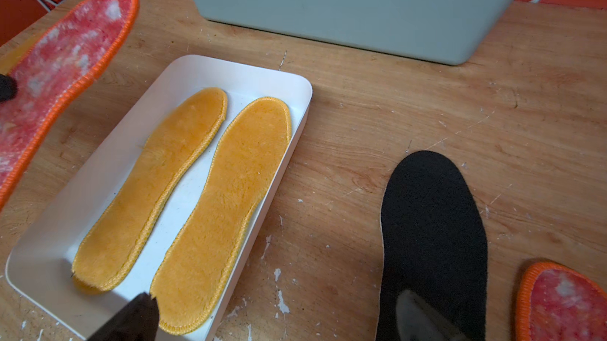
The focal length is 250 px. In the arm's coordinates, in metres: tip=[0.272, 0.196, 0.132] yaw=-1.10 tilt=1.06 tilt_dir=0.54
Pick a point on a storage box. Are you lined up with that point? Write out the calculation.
Storage box: at (407, 2)
Spot straight below the gripper: (293, 325)
Error right in the picture ≈ 0.134 m
Error up in the picture ≈ 0.272 m
Picture right, in the arm's axes = (cos(yaw), sin(yaw)) = (cos(-1.10), sin(-1.10)) = (0.454, -0.891)
Picture up, in the arm's axes = (-sin(yaw), cos(yaw)) = (0.891, 0.454)
Move = error right * picture right + error up * picture up = 0.134 * (0.454, -0.891) + 0.272 * (0.891, 0.454) = (0.303, 0.004) m
Target = tip + move = (0.272, 0.196) + (0.303, 0.004) = (0.575, 0.200) m
Distance to move = sqrt(0.303^2 + 0.004^2) = 0.303 m
Lined up (within 0.02 m)? 0.303 >= 0.02, so no
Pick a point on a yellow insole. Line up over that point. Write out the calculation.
Yellow insole: at (192, 274)
Spot straight below the gripper: (293, 325)
Error right in the picture ≈ -0.085 m
Error up in the picture ≈ 0.034 m
Picture right, in the arm's axes = (cos(yaw), sin(yaw)) = (cos(-1.10), sin(-1.10)) = (0.454, -0.891)
Picture up, in the arm's axes = (-sin(yaw), cos(yaw)) = (0.891, 0.454)
Move = error right * picture right + error up * picture up = -0.085 * (0.454, -0.891) + 0.034 * (0.891, 0.454) = (-0.008, 0.091) m
Target = tip + move = (0.272, 0.196) + (-0.008, 0.091) = (0.264, 0.287) m
Distance to move = sqrt((-0.008)^2 + 0.091^2) = 0.091 m
Lined up to begin with (within 0.02 m)? 0.091 >= 0.02, so no
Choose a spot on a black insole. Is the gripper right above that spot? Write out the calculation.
Black insole: at (432, 222)
Spot straight below the gripper: (293, 325)
Error right in the picture ≈ 0.122 m
Error up in the picture ≈ 0.072 m
Picture right, in the arm's axes = (cos(yaw), sin(yaw)) = (cos(-1.10), sin(-1.10)) = (0.454, -0.891)
Picture up, in the arm's axes = (-sin(yaw), cos(yaw)) = (0.891, 0.454)
Move = error right * picture right + error up * picture up = 0.122 * (0.454, -0.891) + 0.072 * (0.891, 0.454) = (0.120, -0.076) m
Target = tip + move = (0.272, 0.196) + (0.120, -0.076) = (0.392, 0.120) m
Distance to move = sqrt(0.120^2 + (-0.076)^2) = 0.142 m
Lined up (within 0.02 m)? 0.142 >= 0.02, so no
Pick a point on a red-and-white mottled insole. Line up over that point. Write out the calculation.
Red-and-white mottled insole: at (71, 54)
Spot straight below the gripper: (293, 325)
Error right in the picture ≈ -0.162 m
Error up in the picture ≈ 0.162 m
Picture right, in the arm's axes = (cos(yaw), sin(yaw)) = (cos(-1.10), sin(-1.10)) = (0.454, -0.891)
Picture up, in the arm's axes = (-sin(yaw), cos(yaw)) = (0.891, 0.454)
Move = error right * picture right + error up * picture up = -0.162 * (0.454, -0.891) + 0.162 * (0.891, 0.454) = (0.071, 0.218) m
Target = tip + move = (0.272, 0.196) + (0.071, 0.218) = (0.343, 0.414) m
Distance to move = sqrt(0.071^2 + 0.218^2) = 0.229 m
Lined up to begin with (within 0.02 m)? 0.229 >= 0.02, so no
